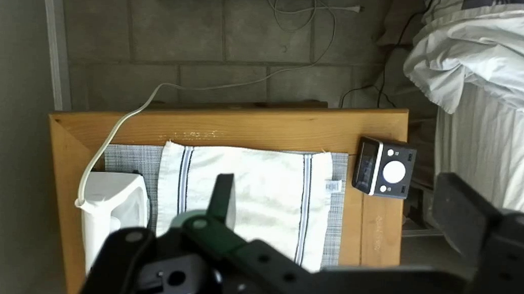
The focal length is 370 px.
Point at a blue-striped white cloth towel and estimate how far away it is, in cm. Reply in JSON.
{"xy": [268, 201], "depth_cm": 69.5}
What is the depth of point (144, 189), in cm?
65.2
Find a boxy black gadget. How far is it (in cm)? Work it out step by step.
Pixel: (405, 152)
Opposite edges: (354, 163), (411, 174)
Span in the image = sqrt((411 - 354)^2 + (174 - 163)^2) = 58 px
Real span ≈ 10.0 cm
Depth = focal length * real span / span in the image = 370 * 10.0 / 58 = 63.8 cm
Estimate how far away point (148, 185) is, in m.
0.676
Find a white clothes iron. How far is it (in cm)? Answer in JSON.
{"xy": [116, 187], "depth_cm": 60.0}
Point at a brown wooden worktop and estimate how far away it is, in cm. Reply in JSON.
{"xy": [253, 127], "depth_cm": 67.4}
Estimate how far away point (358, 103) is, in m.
1.412
